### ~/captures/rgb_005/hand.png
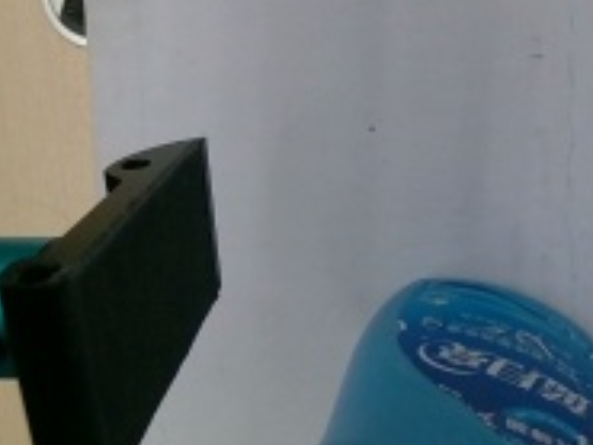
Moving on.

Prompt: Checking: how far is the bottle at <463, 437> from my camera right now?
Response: 163 mm

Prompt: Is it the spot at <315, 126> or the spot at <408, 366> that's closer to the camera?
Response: The spot at <408, 366>

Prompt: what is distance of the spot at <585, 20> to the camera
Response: 241 mm

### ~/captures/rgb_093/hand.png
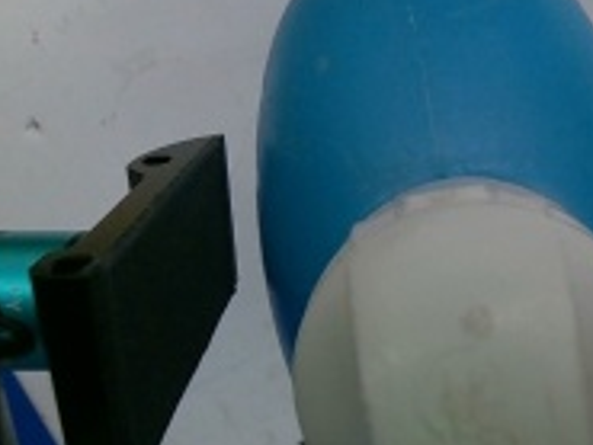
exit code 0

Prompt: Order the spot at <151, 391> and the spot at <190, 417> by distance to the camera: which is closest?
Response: The spot at <151, 391>

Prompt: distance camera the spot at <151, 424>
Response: 83 mm

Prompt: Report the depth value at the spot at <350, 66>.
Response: 78 mm

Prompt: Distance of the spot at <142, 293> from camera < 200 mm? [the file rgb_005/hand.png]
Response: Yes

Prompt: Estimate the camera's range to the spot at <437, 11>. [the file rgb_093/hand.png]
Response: 77 mm

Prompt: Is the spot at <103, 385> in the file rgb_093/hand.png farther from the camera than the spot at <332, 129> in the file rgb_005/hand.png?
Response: No

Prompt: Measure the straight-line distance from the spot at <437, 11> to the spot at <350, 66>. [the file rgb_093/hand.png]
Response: 12 mm

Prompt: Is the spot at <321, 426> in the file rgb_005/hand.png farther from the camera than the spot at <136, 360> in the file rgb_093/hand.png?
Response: Yes

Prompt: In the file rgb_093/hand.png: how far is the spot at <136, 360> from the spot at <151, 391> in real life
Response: 6 mm

